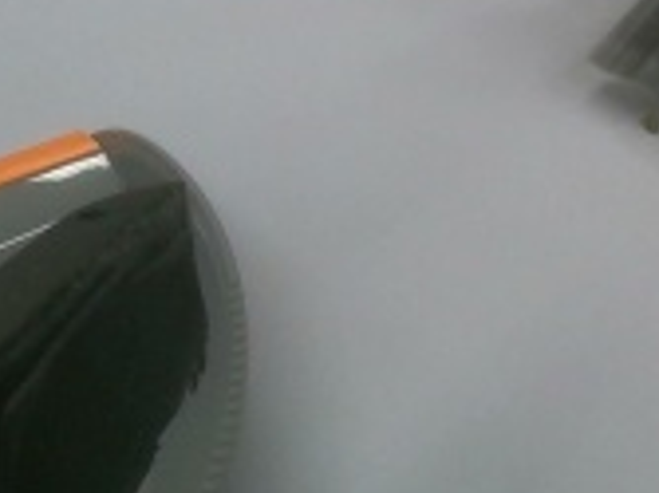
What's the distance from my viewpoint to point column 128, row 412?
I'd estimate 0.087 m.

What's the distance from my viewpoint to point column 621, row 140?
I'd estimate 0.249 m.

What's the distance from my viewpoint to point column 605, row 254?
I'd estimate 0.218 m.

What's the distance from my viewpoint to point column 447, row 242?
I'd estimate 0.223 m.

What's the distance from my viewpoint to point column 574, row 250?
I'd estimate 0.220 m.

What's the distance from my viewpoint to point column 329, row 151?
I'd estimate 0.248 m.

